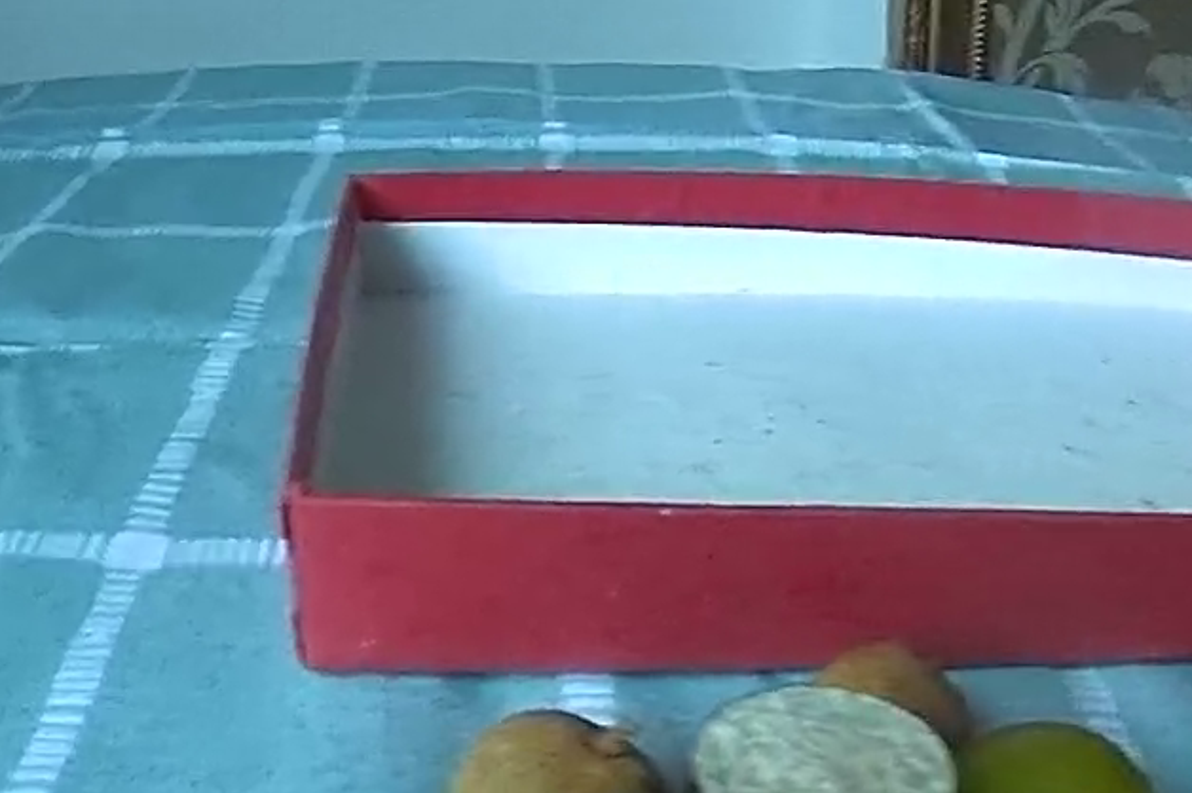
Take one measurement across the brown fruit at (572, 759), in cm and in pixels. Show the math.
True span ≈ 2.5 cm
Endpoints: (460, 763), (644, 757)
Span in the image = √((644 - 460)² + (763 - 757)²) = 184 px
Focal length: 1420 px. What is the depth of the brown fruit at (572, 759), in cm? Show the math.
Distance from the camera = focal length · true span / span in the image = 1420 · 2.5 / 184 = 19.3 cm
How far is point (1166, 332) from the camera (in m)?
0.375
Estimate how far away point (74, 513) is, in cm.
29.6
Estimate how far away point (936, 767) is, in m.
0.170
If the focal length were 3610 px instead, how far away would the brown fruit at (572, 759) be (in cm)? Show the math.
Distance from the camera = focal length · true span / span in the image = 3610 · 2.5 / 184 = 49.0 cm
